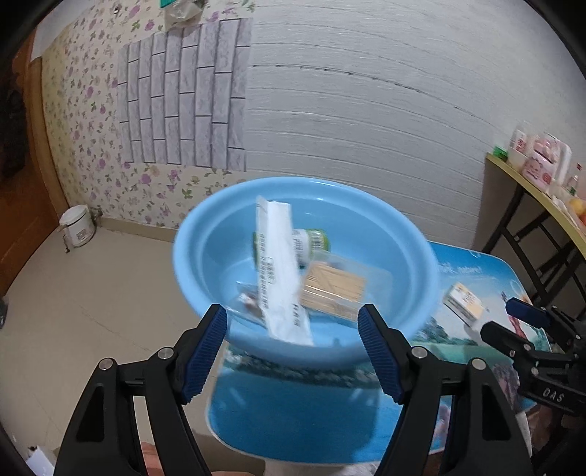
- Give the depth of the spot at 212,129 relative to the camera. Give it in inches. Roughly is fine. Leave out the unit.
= 28
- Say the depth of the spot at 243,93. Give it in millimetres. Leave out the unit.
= 612
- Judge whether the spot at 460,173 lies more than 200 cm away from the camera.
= No
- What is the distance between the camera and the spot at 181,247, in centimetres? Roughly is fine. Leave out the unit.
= 17
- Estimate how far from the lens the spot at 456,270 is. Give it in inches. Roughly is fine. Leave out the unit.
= 13
